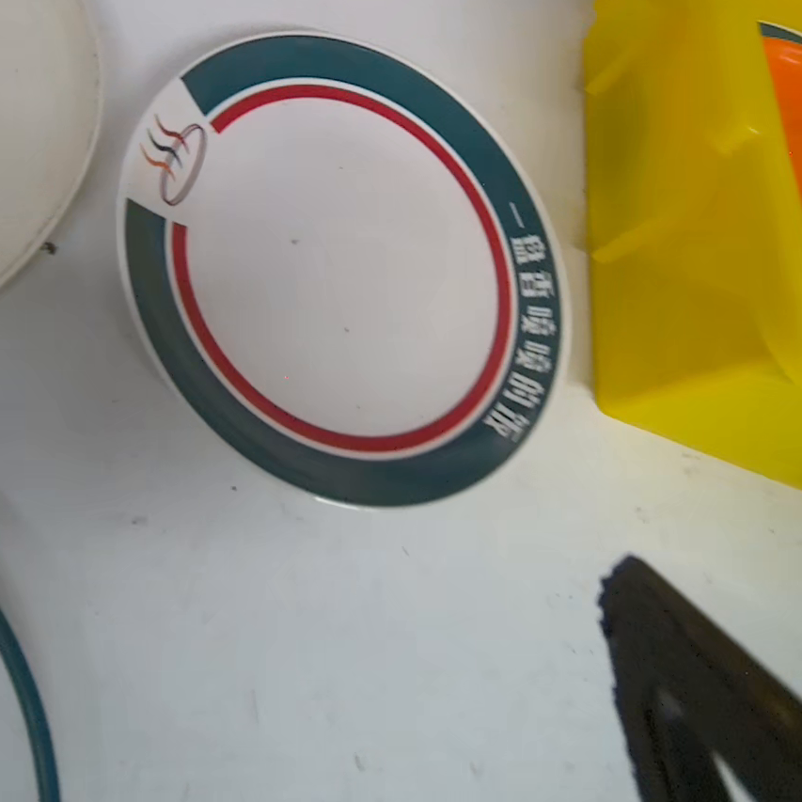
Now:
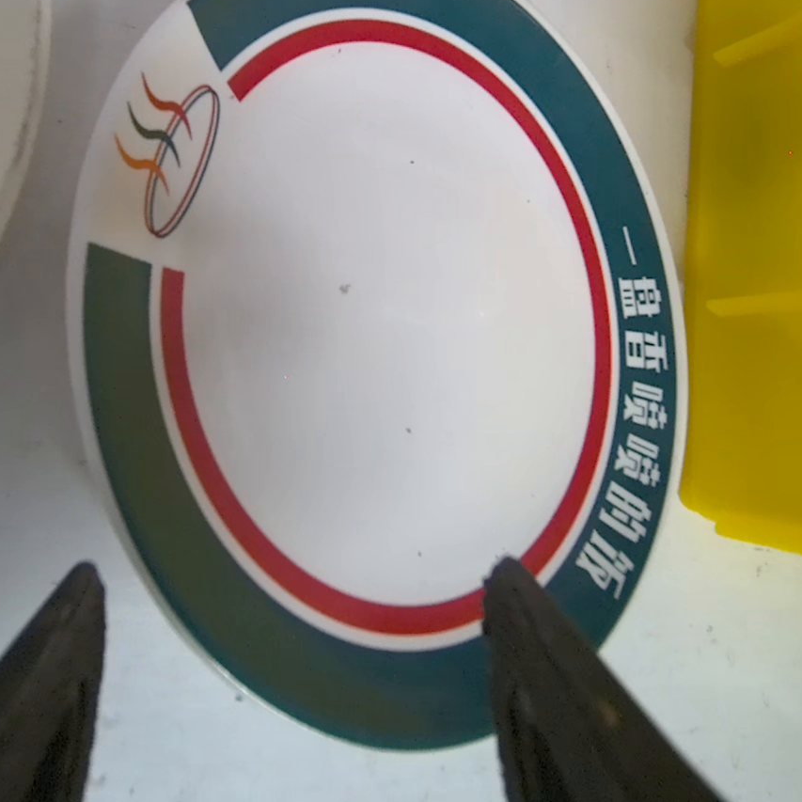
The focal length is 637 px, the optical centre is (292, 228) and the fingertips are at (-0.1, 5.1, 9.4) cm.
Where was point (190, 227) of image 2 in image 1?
[189, 202]
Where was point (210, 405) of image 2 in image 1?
[207, 306]
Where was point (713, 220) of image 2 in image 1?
[597, 199]
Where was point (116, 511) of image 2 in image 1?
[157, 361]
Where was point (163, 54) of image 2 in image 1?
[168, 105]
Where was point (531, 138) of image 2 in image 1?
[432, 150]
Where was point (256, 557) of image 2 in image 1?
[244, 393]
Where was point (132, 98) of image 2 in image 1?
[150, 128]
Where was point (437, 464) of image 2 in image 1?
[375, 357]
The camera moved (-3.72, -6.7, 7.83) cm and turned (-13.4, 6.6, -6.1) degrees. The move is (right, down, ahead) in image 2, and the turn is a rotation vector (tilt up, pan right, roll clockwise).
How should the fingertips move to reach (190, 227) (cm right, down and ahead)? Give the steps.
Same point in image 1: (189, 202)
Lens distortion: small
With the camera's turn undone = (189, 202) rotated by (13.4, -6.6, 6.1) degrees = (118, 30)
Shift in y = 30 - 227 = -197 px
Pixels from centre = 30 - 228 = -198 px
Depth = (focal length · move down - pixels from centre · move ahead) / shift = (637 · (-6.7) - (-198) · 7.83) / (-197) = (-4267.9 - (-1550.34)) / (-197) = -2717.56 / (-197) = 13.8 cm
Right of the camera = (x - centre x) · depth / focal length = (190 - 292) · 13.8 / 637 = -2.2 cm
Down from the camera = (y - centre y) · depth / focal length = (227 - 228) · 13.8 / 637 = 0.0 cm
Offset = (right, down, depth) - fingertips = (-2.2, 0.0, 13.8) - (-0.1, 5.1, 9.4) = (-2.1, -5.1, 4.4) cm
Between the fingers? no
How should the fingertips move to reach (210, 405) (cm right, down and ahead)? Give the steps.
Same point in image 1: (207, 306)
Lens distortion: small
With the camera's turn undone = (207, 306) rotated by (13.4, -6.6, 6.1) degrees = (131, 143)
Shift in y = 143 - 405 = -262 px
Pixels from centre = 143 - 228 = -85 px
Depth = (focal length · move down - pixels from centre · move ahead) / shift = (637 · (-6.7) - (-85) · 7.83) / (-262) = (-4267.9 - (-665.55)) / (-262) = -3602.35 / (-262) = 13.7 cm
Right of the camera ≈ -1.8 cm
Down from the camera ≈ 3.6 cm
Offset = (right, down, depth) - fingertips = (-1.8, 3.6, 13.7) - (-0.1, 5.1, 9.4) = (-1.7, -1.5, 4.3) cm
Between the fingers? no
